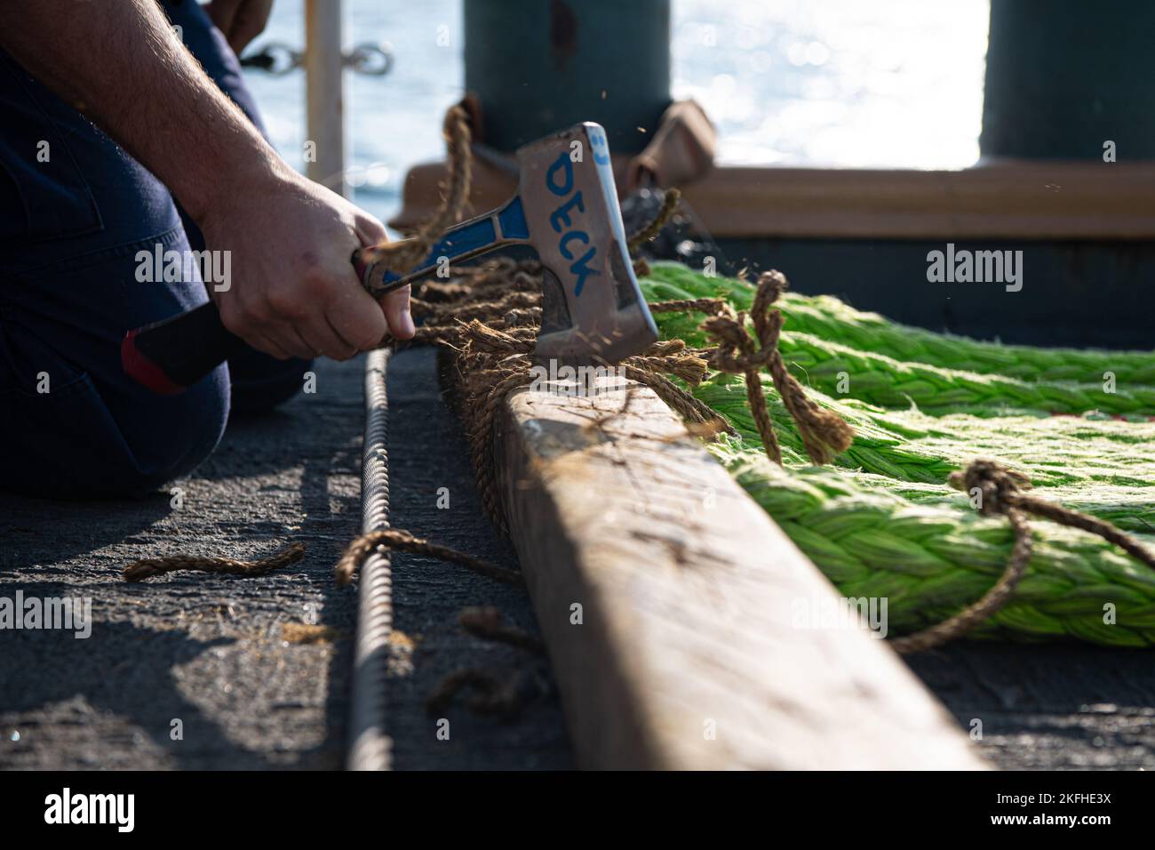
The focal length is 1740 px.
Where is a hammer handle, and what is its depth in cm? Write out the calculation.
Position in the image: (214, 342)
Endpoints: (127, 370), (522, 221)
Apparent span = √((522 − 127)² + (370 − 221)²) = 422 px
True span ≈ 26.0 cm
Distance = focal length × true span ÷ apparent span = 1740 × 26.0 ÷ 422 = 107.2 cm
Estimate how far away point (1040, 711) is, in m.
0.891
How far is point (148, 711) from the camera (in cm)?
87.4
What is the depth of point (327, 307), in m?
0.994
